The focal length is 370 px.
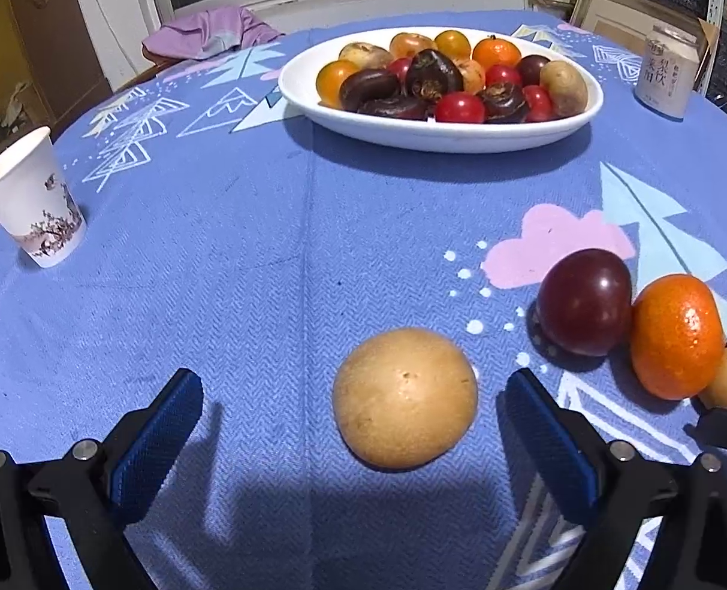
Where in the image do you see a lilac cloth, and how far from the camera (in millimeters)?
[211,30], 771 millimeters

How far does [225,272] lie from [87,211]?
17.4cm

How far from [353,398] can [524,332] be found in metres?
0.079

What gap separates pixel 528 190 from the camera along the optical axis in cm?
19.1

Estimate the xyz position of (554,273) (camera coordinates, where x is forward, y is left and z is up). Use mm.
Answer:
(122, -70, 7)

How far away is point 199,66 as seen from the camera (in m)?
0.411

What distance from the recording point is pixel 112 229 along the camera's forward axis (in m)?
0.211

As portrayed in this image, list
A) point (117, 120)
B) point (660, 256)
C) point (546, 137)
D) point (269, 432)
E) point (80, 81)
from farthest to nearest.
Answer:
point (80, 81), point (117, 120), point (546, 137), point (660, 256), point (269, 432)

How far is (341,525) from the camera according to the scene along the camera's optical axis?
4.06 inches

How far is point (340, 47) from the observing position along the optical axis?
0.302 metres

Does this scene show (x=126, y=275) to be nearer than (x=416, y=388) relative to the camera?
No

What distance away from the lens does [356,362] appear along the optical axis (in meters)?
0.111

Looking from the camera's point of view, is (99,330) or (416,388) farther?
(99,330)

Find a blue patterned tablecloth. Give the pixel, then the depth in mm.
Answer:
(250, 247), 183 mm

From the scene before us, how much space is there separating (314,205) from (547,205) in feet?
0.427

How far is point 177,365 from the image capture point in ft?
0.472

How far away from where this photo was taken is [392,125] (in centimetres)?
17.6

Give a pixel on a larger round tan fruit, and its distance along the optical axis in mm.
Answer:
[404, 397], 99 mm

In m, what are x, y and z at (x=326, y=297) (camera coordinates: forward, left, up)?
(0.159, 0.016, -0.001)

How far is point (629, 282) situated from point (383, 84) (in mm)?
179

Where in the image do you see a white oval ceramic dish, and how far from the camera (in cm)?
(442, 129), 16.9 cm
